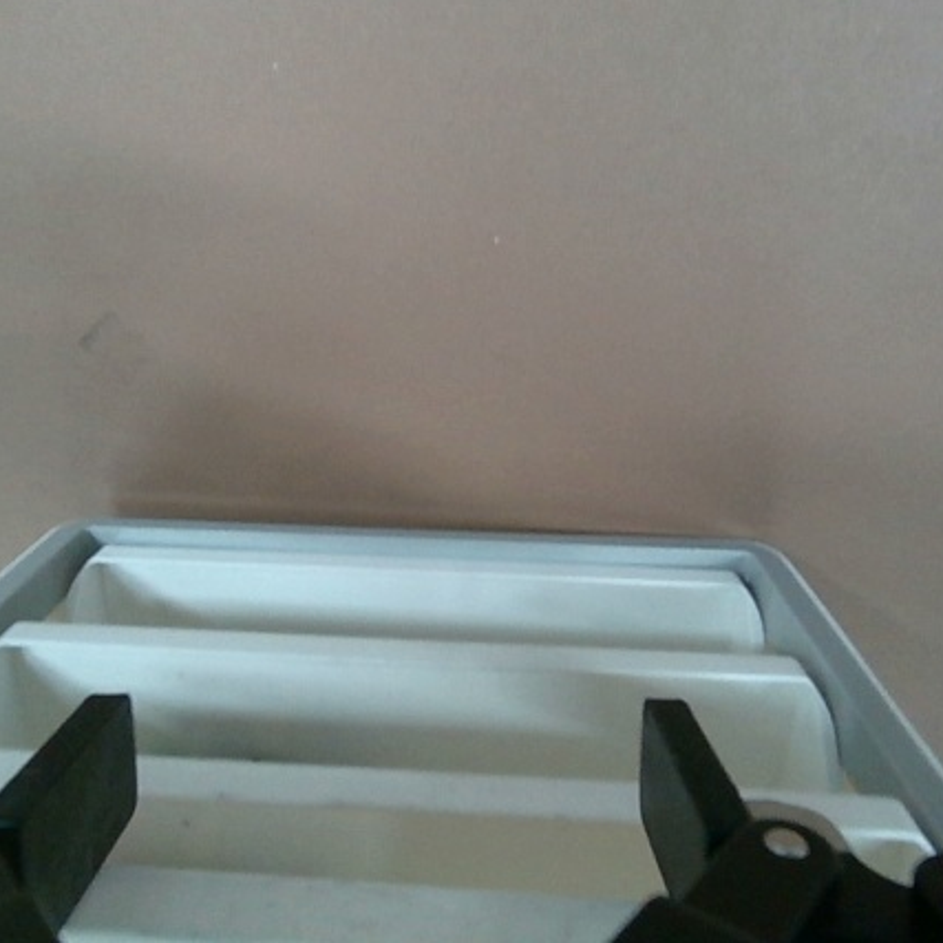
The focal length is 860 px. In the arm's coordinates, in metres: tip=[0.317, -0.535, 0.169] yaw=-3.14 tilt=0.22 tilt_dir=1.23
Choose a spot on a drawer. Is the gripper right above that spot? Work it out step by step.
Drawer: pixel (396, 888)
Where the gripper would land: (449, 454)
Error right in the image ≈ 0.000 m
Error up in the image ≈ -0.033 m
Image right, in the arm's axes = (cos(yaw), sin(yaw)) = (cos(-3.14), sin(-3.14)) = (-1.000, -0.002)
Image up, in the arm's axes = (-sin(yaw), cos(yaw)) = (0.002, -1.000)
Move = error right · image right + error up · image up = 0.000 · (-1.000, -0.002) + (-0.033) · (0.002, -1.000) = (0.000, 0.033) m
New position = tip + move = (0.317, -0.535) + (0.000, 0.033) = (0.317, -0.502) m
Distance to move = √(0.000² + 0.033²) = 0.033 m
Lined up (within 0.02 m)? 0.033 ≥ 0.02, so no
